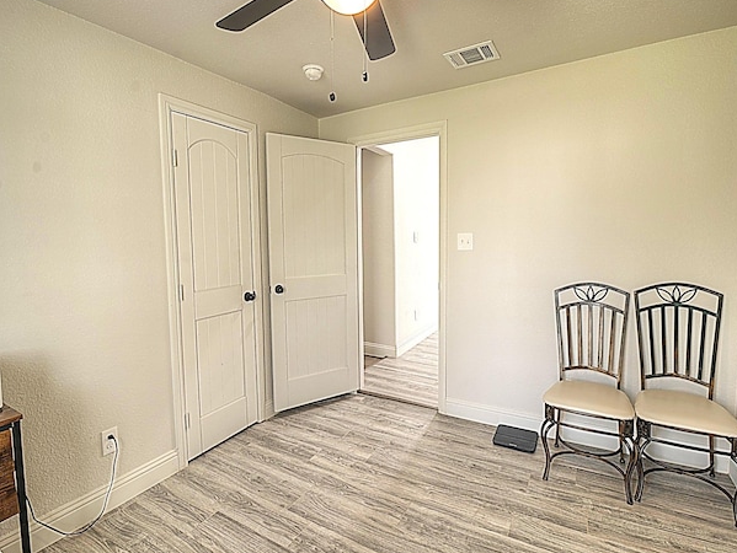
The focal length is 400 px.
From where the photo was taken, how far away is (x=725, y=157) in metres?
2.14

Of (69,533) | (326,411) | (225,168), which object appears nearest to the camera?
(69,533)

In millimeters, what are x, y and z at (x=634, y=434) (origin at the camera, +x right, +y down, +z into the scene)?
(1399, 831, 2101)

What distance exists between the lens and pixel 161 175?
2.26m

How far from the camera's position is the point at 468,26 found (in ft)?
6.66

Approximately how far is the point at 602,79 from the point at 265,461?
10.1 feet

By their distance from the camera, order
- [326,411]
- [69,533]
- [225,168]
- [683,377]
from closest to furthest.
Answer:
[69,533]
[683,377]
[225,168]
[326,411]

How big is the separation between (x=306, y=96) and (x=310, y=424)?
2.45m

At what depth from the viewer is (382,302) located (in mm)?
4609

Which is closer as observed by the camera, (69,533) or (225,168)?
(69,533)

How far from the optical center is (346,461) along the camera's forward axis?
2452 mm

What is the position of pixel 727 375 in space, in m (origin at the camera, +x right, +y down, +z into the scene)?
(1.97, 0.54, 2.19)

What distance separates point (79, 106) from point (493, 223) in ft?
8.08

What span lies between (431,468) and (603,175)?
6.73 ft

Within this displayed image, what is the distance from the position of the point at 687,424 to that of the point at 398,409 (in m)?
1.87

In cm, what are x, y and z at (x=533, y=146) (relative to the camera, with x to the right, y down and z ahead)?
(108, -85, 262)

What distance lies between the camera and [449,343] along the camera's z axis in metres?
3.03

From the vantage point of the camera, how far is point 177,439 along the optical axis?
2.39 meters

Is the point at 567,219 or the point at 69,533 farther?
the point at 567,219

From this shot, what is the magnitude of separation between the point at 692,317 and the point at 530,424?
117 cm

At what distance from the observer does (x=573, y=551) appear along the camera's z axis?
1.73 metres

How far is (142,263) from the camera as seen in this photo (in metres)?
2.18
